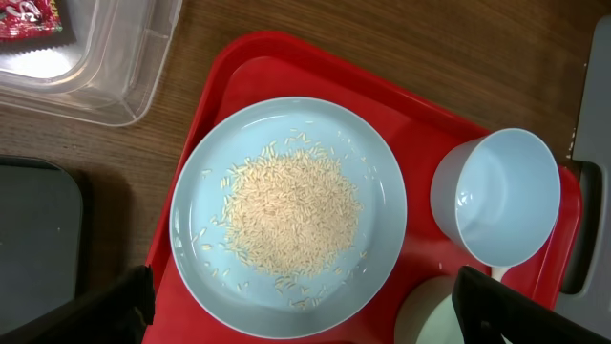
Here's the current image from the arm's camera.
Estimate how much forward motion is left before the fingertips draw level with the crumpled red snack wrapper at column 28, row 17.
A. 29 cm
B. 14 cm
B. 14 cm
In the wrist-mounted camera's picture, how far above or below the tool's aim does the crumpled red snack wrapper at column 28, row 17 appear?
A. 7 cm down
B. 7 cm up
B. 7 cm up
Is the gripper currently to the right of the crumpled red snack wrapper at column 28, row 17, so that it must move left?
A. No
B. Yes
B. Yes
